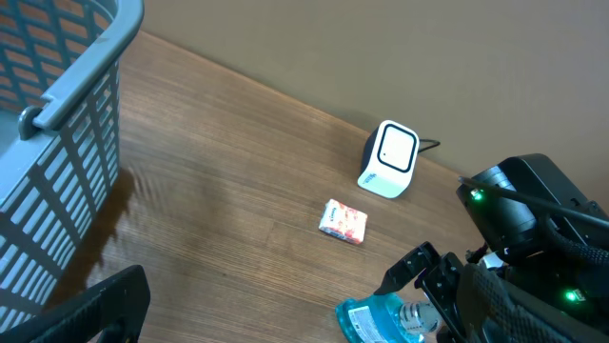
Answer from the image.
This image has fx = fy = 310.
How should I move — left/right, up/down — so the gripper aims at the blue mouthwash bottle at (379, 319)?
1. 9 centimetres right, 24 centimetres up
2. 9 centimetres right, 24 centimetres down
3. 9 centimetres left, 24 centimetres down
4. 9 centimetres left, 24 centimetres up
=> 2.
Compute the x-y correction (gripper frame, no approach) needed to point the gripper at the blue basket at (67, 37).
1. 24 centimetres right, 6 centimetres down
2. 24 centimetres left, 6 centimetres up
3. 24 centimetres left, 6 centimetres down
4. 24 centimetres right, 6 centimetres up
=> 2.
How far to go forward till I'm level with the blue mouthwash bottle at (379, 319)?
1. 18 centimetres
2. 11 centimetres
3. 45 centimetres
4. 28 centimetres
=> 1.
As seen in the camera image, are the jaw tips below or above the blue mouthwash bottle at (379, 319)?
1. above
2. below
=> 1.
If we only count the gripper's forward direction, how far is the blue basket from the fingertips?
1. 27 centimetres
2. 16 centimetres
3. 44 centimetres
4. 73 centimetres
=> 1.
